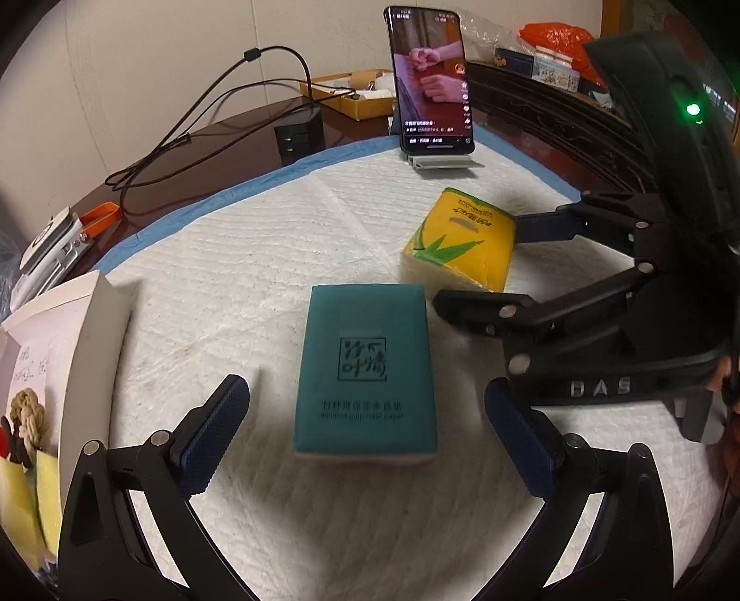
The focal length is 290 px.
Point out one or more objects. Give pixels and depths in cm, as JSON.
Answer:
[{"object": "teal tissue pack", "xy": [365, 370], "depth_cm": 10.0}]

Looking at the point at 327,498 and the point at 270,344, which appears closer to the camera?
the point at 327,498

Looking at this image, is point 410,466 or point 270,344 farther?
point 270,344

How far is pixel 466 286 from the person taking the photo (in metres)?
0.13

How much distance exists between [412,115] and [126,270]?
0.947 ft

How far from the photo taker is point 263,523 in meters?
0.09

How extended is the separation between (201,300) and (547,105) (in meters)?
0.73

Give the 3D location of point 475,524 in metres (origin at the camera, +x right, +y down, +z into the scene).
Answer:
(0.044, 0.090, 0.084)

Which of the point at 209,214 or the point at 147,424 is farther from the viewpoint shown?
the point at 209,214

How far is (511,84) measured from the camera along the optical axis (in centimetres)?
47.5

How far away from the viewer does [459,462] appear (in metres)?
0.10

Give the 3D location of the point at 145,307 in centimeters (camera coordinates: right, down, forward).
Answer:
(-15.5, 0.3, 15.7)

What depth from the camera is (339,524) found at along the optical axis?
8.8 centimetres

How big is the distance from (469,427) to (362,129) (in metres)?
0.34

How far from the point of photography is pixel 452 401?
0.12 meters

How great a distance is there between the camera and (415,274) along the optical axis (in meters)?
0.14

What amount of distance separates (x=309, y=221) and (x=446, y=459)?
0.17 meters

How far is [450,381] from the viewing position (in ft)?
0.41
